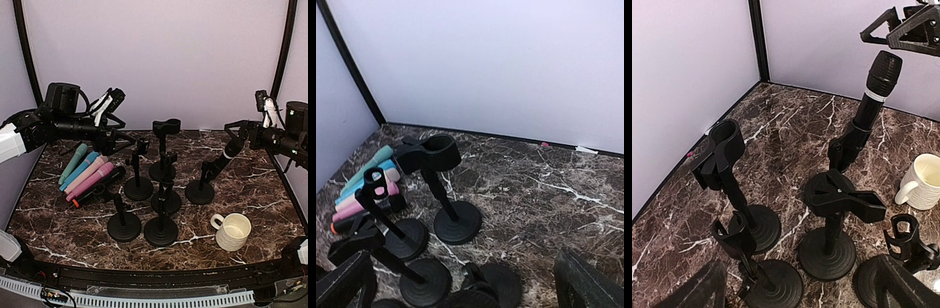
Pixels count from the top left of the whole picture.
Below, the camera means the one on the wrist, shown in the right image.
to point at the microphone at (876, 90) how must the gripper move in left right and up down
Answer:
right 0.110 meters / up 0.054 meters
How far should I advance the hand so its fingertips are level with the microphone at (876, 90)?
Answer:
about 0.238 meters
